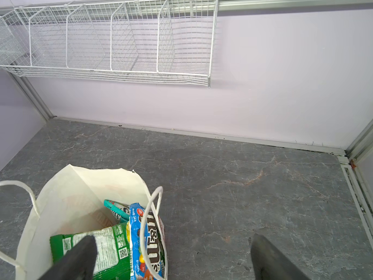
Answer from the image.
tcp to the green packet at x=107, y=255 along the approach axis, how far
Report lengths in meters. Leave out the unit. 0.108
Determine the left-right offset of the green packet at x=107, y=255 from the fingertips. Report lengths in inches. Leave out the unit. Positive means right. -3.7
